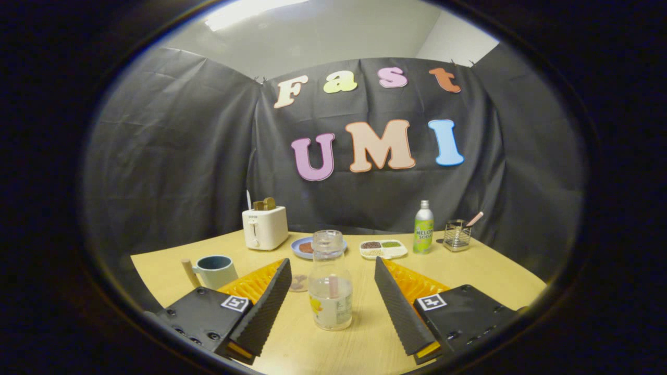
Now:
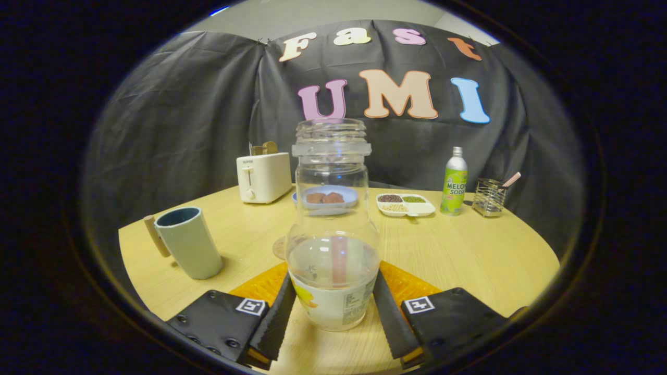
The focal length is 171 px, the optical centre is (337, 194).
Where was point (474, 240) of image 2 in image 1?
[439, 273]
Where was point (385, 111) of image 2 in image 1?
[368, 165]
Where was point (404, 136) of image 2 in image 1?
[385, 186]
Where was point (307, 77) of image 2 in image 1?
[299, 129]
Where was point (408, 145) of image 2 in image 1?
[388, 194]
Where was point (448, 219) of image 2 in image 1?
[419, 257]
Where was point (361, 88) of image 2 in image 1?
[347, 143]
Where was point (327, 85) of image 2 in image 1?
[317, 139]
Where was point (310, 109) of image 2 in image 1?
[302, 162]
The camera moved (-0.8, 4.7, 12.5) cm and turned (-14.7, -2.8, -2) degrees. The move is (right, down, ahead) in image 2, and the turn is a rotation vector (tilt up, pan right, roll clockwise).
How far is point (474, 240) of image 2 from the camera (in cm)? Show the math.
In image 1: (439, 273)
Lens distortion: too large to triangulate
Depth by eye ≈ 25.9 cm
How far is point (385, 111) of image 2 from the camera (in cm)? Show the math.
In image 1: (368, 165)
Lens distortion: too large to triangulate
Depth by eye ≈ 68.1 cm
